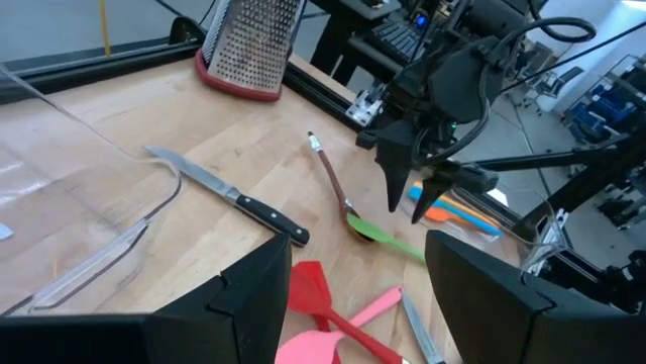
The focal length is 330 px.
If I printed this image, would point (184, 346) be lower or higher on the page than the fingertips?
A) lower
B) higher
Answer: A
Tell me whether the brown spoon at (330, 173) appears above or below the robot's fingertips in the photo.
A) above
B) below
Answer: A
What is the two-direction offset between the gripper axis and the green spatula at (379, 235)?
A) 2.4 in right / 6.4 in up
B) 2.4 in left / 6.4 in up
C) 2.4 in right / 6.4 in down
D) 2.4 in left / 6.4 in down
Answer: C
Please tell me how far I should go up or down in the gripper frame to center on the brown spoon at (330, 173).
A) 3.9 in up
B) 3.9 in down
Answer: B
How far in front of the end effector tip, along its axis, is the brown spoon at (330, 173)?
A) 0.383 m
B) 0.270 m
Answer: A
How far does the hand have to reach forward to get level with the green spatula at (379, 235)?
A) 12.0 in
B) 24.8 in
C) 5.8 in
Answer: A
